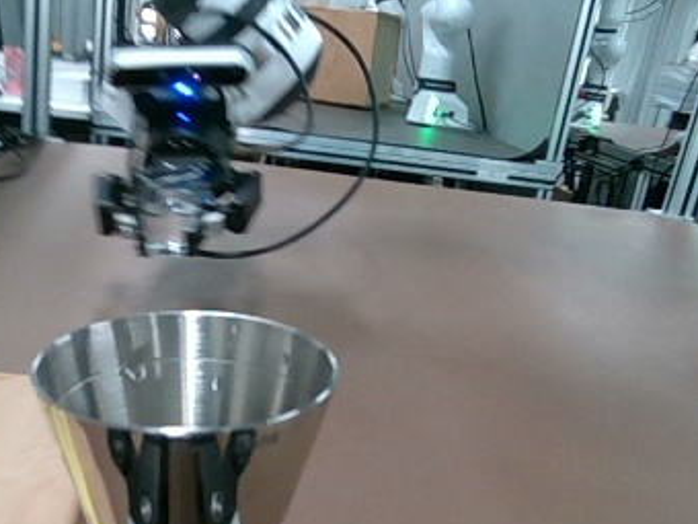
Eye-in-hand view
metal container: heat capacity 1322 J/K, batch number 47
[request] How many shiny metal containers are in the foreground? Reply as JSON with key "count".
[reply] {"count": 1}
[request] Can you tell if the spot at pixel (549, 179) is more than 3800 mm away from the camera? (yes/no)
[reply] no
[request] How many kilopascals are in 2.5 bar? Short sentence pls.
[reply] 2.5 bar is 250 kilopascals.
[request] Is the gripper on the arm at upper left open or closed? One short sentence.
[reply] I can't tell for sure, since its fingers are blurry in this view.
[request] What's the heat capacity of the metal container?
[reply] 1322 J/K
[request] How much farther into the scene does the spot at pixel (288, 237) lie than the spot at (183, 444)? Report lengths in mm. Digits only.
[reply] 854
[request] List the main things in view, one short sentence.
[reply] There's a shiny metal container, a robot arm with a gripper and black cable, a brown tabletop, a cardboard box, metal framing and more white robot arms in the background.
